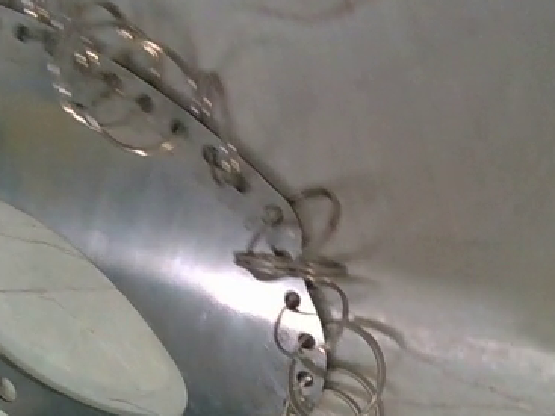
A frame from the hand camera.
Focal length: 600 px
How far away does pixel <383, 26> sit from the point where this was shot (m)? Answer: 0.111 meters
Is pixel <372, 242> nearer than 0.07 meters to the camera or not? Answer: no
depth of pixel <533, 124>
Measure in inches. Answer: 4.0 inches
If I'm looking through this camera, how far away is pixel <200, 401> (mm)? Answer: 153 millimeters
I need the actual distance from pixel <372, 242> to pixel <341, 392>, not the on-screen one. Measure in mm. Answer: 37 millimeters
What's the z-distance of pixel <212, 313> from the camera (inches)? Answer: 5.7 inches
